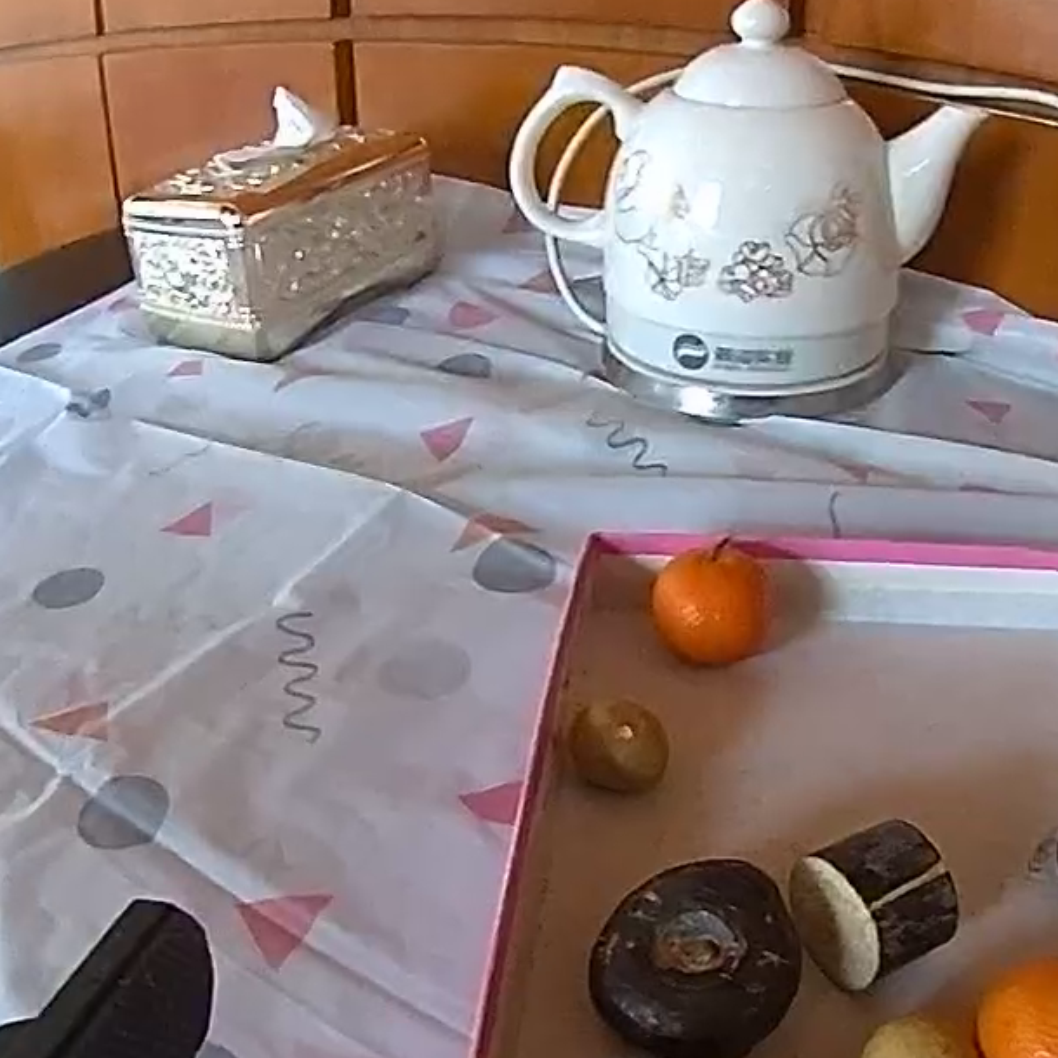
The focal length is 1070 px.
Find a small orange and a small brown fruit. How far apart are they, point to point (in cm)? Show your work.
Small orange: pixel (709, 605), depth ≈ 33.6 cm
Small brown fruit: pixel (617, 744), depth ≈ 28.8 cm
Gap in the image plane ≈ 4.6 cm
Depth gap = 33.6 − 28.8 = 4.8 cm
Total distance = √(gap in the image plane² + depth gap²) = √(4.6² + 4.8²) = 6.6 cm
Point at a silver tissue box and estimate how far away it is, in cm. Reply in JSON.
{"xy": [278, 237], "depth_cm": 54.4}
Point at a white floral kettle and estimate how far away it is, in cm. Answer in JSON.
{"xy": [753, 219], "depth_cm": 45.3}
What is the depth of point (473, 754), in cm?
31.6
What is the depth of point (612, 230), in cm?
49.5
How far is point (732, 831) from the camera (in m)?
0.288
